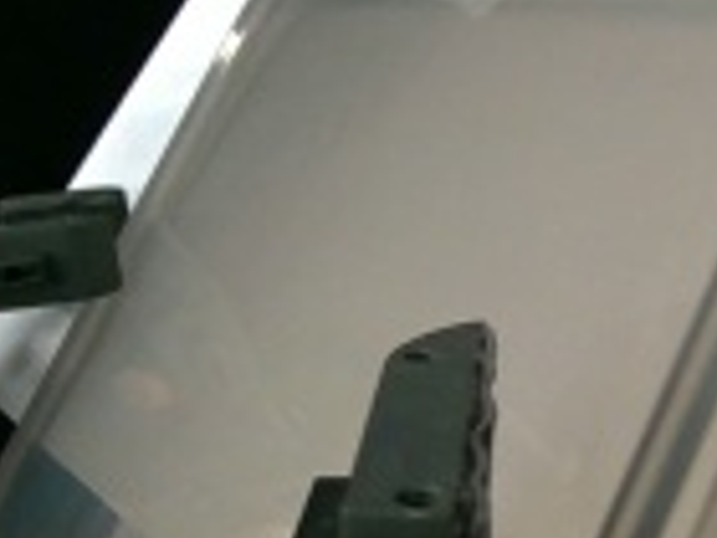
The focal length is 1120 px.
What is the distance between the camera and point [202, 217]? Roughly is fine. 35 cm
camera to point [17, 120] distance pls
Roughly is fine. 53 cm
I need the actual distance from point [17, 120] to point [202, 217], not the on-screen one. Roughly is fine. 22 cm
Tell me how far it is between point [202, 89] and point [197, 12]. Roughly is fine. 7 cm
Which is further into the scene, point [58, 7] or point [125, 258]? point [58, 7]
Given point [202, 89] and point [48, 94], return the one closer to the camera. point [202, 89]
